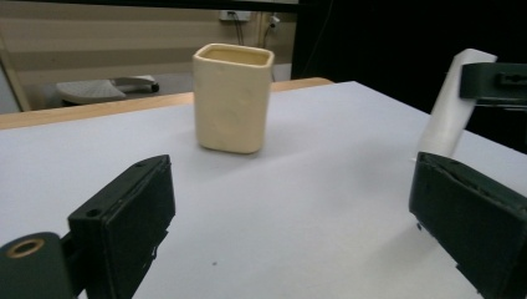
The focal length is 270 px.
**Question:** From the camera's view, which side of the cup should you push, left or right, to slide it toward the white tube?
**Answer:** left

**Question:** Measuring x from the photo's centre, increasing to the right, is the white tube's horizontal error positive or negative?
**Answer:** positive

